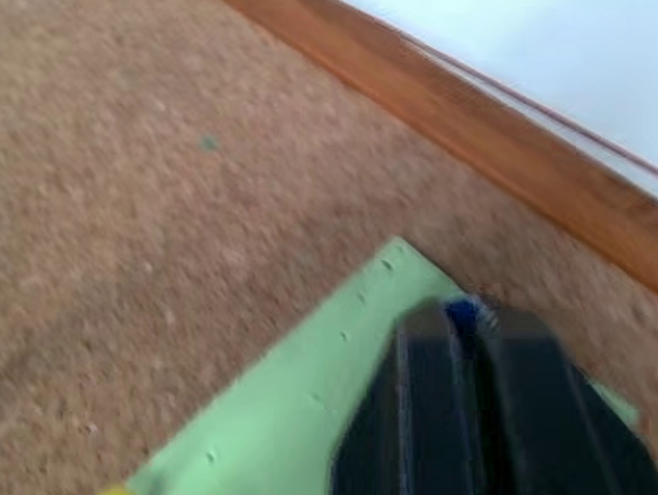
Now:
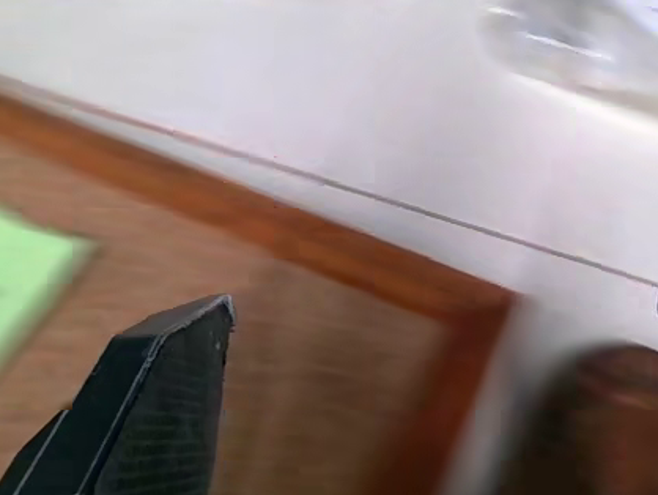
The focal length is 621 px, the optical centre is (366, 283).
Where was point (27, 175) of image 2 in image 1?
[450, 200]
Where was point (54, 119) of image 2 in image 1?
[490, 106]
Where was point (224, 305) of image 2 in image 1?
on the gripper
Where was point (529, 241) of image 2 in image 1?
out of view
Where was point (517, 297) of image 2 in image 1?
out of view
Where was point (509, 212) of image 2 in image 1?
out of view
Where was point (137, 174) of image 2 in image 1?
[638, 239]
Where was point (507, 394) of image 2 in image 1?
out of view
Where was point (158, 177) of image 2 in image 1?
out of view
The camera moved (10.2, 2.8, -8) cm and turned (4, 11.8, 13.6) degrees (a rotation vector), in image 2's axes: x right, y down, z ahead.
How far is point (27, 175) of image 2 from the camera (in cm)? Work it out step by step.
Same point in image 1: (450, 200)
Lens distortion: small
Corrected for the turn = (450, 200) rotated by (-4, -11.8, -13.6) degrees = (306, 242)
Disparity in x = 306 - 27 = 279 px
Pixels from centre = 306 - 366 = -60 px
Depth = (focal length * move right - pixels from centre * move ahead) / disparity = (621 * 10.2 - (-60) * (-8)) / 279 = (6334.2 - 480) / 279 = 5854.2 / 279 = 21.0 cm
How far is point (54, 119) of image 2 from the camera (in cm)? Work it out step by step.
Same point in image 1: (490, 106)
Lens distortion: small
Corrected for the turn = (490, 106) rotated by (-4, -11.8, -13.6) degrees = (322, 145)
Disparity in x = 322 - 54 = 268 px
Pixels from centre = 322 - 366 = -44 px
Depth = (focal length * move right - pixels from centre * move ahead) / disparity = (621 * 10.2 - (-44) * (-8)) / 268 = (6334.2 - 352) / 268 = 5982.2 / 268 = 22.3 cm
